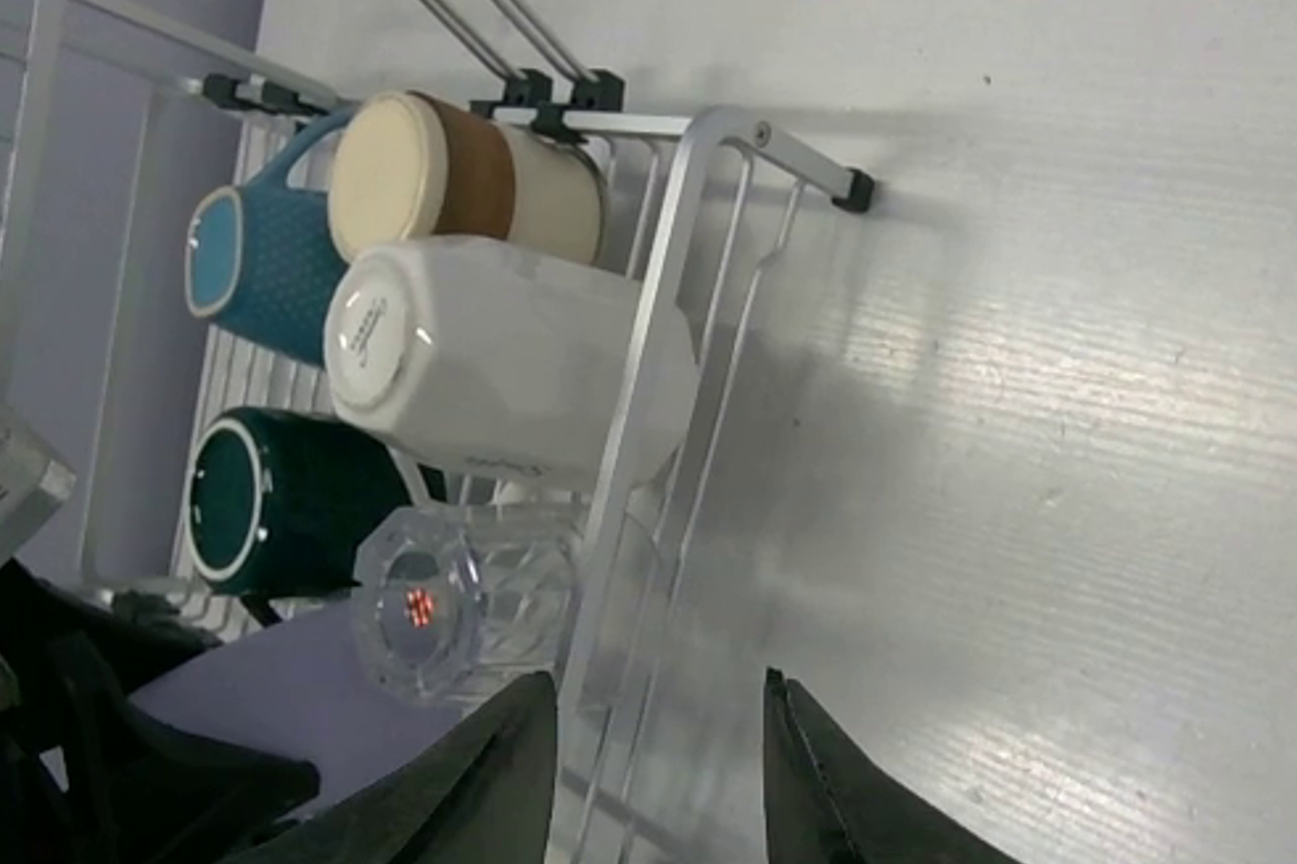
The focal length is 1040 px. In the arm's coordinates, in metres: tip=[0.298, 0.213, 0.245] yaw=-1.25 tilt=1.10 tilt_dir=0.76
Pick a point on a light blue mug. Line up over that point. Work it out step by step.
Light blue mug: pixel (262, 270)
Spot straight below the gripper: (1152, 661)
Error right in the picture ≈ -0.279 m
Error up in the picture ≈ 0.150 m
Picture right, in the arm's axes = (cos(yaw), sin(yaw)) = (cos(-1.25), sin(-1.25)) = (0.315, -0.949)
Picture up, in the arm's axes = (-sin(yaw), cos(yaw)) = (0.949, 0.315)
Move = error right × picture right + error up × picture up = -0.279 × (0.315, -0.949) + 0.150 × (0.949, 0.315) = (0.054, 0.312) m
Target = tip + move = (0.298, 0.213) + (0.054, 0.312) = (0.352, 0.525) m
Distance to move = √(0.054² + 0.312²) = 0.317 m
Lined up already (within 0.02 m)? 0.317 ≥ 0.02, so no
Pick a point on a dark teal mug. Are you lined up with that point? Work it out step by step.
Dark teal mug: pixel (291, 490)
Spot straight below the gripper: (1152, 661)
Error right in the picture ≈ -0.294 m
Error up in the picture ≈ 0.067 m
Picture right, in the arm's axes = (cos(yaw), sin(yaw)) = (cos(-1.25), sin(-1.25)) = (0.315, -0.949)
Picture up, in the arm's axes = (-sin(yaw), cos(yaw)) = (0.949, 0.315)
Move = error right × picture right + error up × picture up = -0.294 × (0.315, -0.949) + 0.067 × (0.949, 0.315) = (-0.029, 0.300) m
Target = tip + move = (0.298, 0.213) + (-0.029, 0.300) = (0.269, 0.513) m
Distance to move = √((-0.029)² + 0.300²) = 0.301 m
Lined up (within 0.02 m)? 0.301 ≥ 0.02, so no
